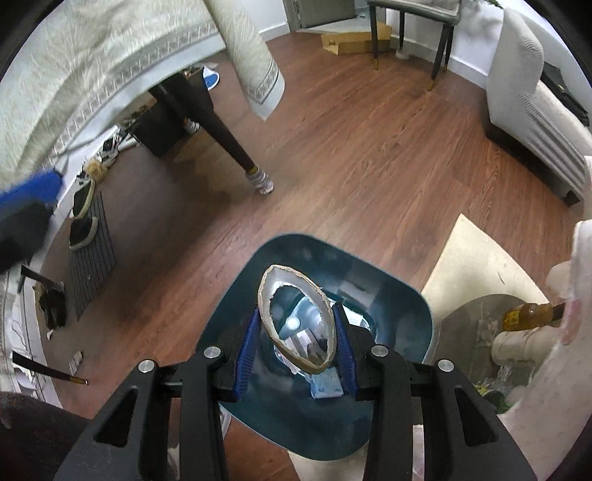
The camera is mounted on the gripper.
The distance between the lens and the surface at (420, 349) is 20.2 centimeters.
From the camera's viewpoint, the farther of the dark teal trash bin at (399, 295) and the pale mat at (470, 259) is the pale mat.
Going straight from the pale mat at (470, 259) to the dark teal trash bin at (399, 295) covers 39.4 centimeters.
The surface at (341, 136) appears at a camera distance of 67.0 centimeters.
